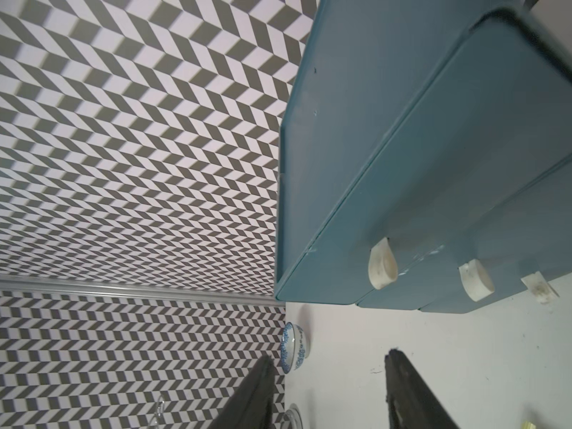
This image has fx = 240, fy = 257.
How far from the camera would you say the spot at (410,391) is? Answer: 6.4 cm.
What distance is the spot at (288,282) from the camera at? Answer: 16.0 cm.
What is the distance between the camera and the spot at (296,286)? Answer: 16.4 cm.
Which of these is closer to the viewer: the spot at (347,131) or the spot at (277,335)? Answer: The spot at (347,131).
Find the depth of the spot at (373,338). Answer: 37.6 cm.
